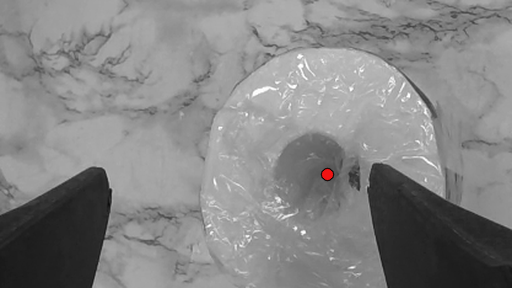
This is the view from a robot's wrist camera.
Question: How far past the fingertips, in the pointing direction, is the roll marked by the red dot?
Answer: 2.6 cm

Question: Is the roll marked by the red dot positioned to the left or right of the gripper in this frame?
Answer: right

